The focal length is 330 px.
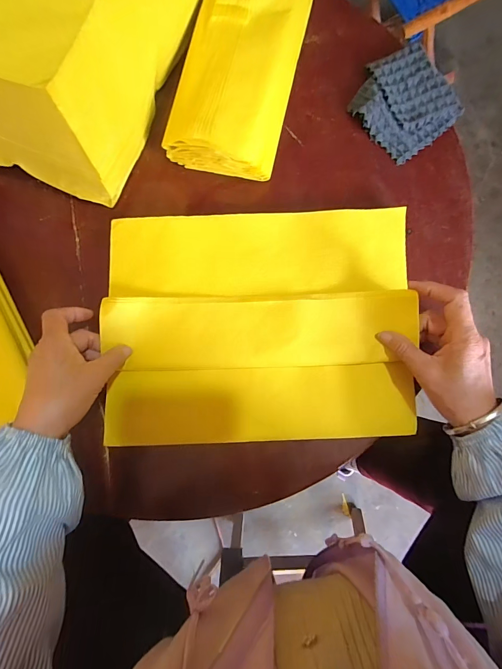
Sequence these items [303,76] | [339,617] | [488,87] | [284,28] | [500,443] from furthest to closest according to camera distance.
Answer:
[488,87]
[303,76]
[284,28]
[500,443]
[339,617]

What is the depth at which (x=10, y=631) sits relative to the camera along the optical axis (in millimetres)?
236

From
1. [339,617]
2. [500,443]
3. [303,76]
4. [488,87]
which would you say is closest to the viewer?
[339,617]

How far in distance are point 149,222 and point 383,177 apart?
12.10 inches

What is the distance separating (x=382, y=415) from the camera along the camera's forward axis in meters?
0.374

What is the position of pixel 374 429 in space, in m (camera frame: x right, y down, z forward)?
(0.141, 0.109, 0.373)

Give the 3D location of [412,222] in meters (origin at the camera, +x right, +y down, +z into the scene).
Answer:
(0.207, -0.144, 0.419)

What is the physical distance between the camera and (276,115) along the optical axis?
400mm

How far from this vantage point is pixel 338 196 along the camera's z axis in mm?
436

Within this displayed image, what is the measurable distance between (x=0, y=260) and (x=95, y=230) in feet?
0.409

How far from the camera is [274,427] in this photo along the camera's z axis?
1.233ft

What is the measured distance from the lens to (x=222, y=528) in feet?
2.746

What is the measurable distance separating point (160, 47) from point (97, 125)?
159 mm

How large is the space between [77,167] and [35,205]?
12.9 centimetres

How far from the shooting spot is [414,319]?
35.1 cm

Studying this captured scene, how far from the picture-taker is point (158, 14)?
357mm

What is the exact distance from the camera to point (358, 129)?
1.408 feet

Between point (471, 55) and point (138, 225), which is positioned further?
point (471, 55)

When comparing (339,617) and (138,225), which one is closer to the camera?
(339,617)

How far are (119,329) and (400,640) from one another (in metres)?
0.353

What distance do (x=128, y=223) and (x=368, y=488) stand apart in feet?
2.762

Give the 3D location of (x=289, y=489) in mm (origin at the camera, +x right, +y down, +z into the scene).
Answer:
(44, 177, 372)

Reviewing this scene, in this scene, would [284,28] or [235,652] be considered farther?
[284,28]
